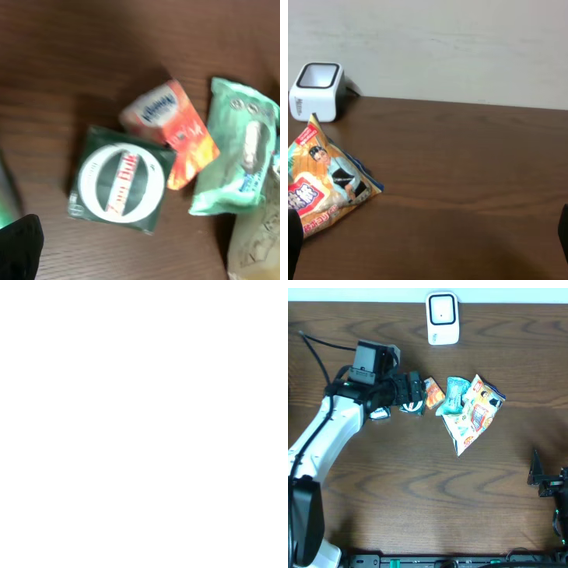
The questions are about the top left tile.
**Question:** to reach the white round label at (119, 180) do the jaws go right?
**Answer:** no

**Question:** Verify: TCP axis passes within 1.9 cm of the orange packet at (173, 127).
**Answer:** yes

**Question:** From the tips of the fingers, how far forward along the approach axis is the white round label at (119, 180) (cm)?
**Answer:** 6.6 cm

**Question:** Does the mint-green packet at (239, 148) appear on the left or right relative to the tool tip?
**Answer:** right

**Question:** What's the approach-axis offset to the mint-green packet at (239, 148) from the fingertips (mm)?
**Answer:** 114 mm

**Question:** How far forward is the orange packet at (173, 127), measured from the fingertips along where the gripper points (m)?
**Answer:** 0.106 m

